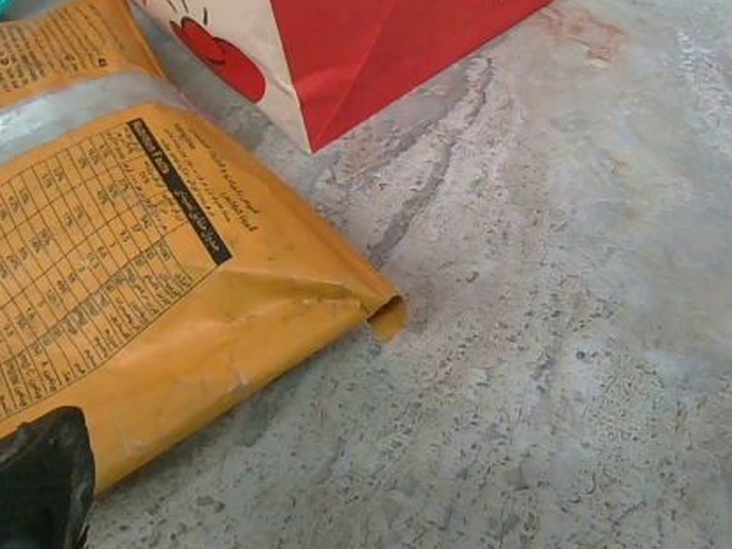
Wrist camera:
1. Which sideways direction, as seen in the image, moves the gripper toward the flat yellow-orange foil pouch at [74, 279]?
left
2. After the gripper moves 6.5 cm in its pointing direction, are the fingertips beyond the point level with the flat yellow-orange foil pouch at [74, 279]?
Yes.
